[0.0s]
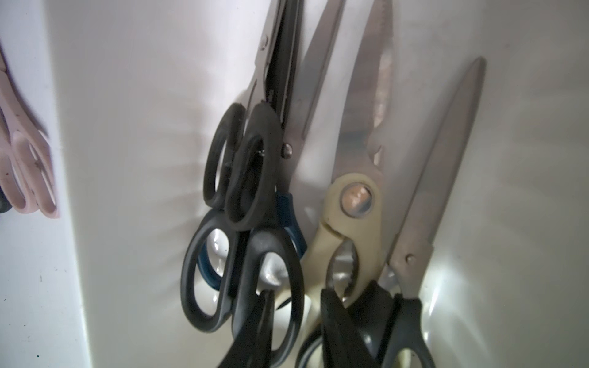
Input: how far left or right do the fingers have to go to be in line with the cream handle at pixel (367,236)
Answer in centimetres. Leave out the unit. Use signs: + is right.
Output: 3.3
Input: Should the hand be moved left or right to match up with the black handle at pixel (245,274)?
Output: left
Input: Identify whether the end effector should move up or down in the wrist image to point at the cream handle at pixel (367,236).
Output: up
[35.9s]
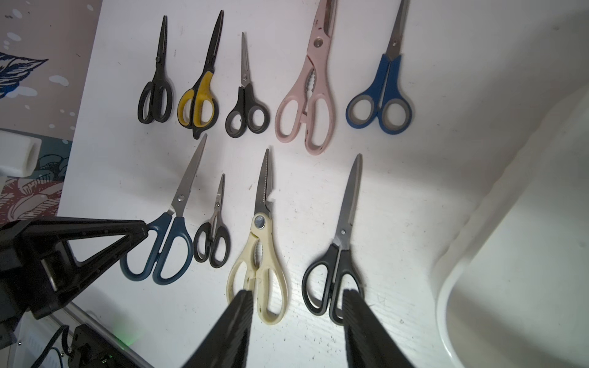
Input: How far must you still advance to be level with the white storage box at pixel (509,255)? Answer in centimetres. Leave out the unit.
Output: 7.3
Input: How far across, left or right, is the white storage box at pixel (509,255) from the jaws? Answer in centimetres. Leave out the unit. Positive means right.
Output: 18.7
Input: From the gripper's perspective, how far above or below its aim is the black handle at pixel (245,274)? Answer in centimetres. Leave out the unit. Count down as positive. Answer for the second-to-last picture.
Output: -0.3
